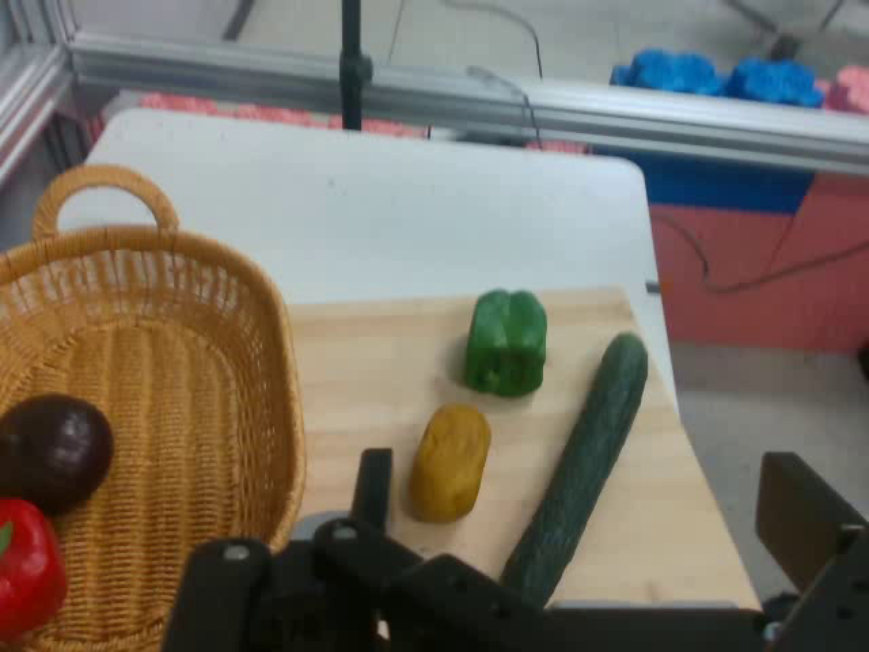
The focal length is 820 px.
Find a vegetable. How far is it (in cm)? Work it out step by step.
Location: (535, 567)
Edges: (561, 459), (604, 479)
Apparent size = √((604 - 561)² + (479 - 459)²) = 47 px
True size ≈ 3.3 cm
Distance = focal length × true size / apparent size = 820 × 3.3 / 47 = 57.6 cm
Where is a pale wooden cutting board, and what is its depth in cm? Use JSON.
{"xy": [378, 363], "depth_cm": 68.0}
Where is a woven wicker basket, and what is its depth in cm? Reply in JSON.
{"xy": [150, 322], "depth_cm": 67.9}
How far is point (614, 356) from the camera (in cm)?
66.0
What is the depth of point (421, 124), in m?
1.02
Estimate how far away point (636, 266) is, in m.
0.79
